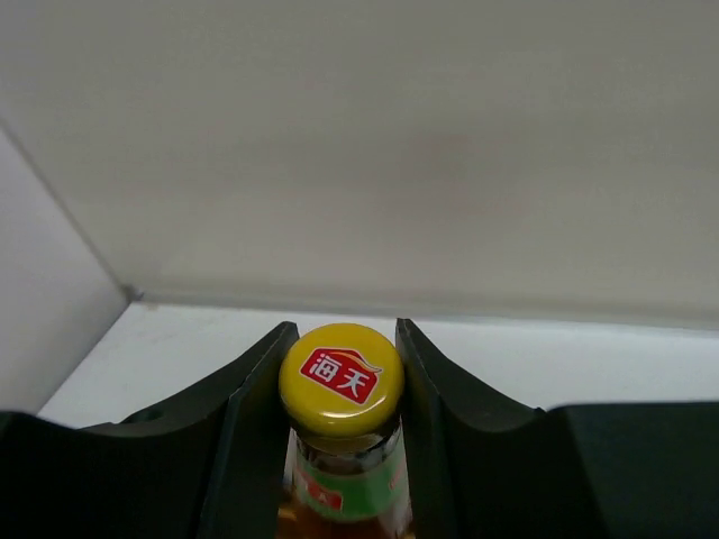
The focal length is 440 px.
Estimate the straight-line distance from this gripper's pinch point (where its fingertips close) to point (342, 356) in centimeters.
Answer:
3.2

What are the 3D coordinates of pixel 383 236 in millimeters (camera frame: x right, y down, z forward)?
(31, -52, 624)

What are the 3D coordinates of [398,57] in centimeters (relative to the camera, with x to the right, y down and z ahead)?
(3.7, -22.0, 44.8)

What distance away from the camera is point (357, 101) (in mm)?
493

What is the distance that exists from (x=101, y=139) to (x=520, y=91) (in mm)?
573

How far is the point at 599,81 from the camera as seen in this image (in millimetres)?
414

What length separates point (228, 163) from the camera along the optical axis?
0.606m

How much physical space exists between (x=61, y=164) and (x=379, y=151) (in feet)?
1.737

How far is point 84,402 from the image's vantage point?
0.678 m

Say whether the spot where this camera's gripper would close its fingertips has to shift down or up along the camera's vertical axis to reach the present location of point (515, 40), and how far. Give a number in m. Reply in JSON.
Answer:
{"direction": "up", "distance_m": 0.237}

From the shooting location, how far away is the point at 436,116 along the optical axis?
1.578 ft

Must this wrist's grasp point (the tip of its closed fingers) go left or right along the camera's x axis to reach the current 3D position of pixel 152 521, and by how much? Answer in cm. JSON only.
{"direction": "left", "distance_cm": 2.0}

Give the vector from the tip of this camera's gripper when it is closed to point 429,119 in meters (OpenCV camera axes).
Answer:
(0.080, -0.188, 0.336)

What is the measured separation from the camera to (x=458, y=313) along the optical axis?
677mm

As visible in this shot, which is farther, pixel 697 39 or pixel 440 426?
pixel 697 39

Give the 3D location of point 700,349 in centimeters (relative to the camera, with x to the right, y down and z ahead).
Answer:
(42.4, 9.6, 54.6)

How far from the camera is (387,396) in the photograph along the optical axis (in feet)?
0.358

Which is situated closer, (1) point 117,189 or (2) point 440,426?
(2) point 440,426

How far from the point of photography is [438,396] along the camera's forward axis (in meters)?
0.082

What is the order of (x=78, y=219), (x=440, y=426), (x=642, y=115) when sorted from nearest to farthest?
(x=440, y=426)
(x=642, y=115)
(x=78, y=219)

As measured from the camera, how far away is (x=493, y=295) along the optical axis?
65.0 centimetres

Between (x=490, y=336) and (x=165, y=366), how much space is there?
506 millimetres

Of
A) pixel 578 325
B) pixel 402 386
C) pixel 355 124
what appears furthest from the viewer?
pixel 578 325

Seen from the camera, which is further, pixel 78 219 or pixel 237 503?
pixel 78 219

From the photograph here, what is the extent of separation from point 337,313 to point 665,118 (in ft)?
1.643

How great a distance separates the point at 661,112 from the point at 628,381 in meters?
0.311

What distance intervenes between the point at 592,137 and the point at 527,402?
31.3 centimetres
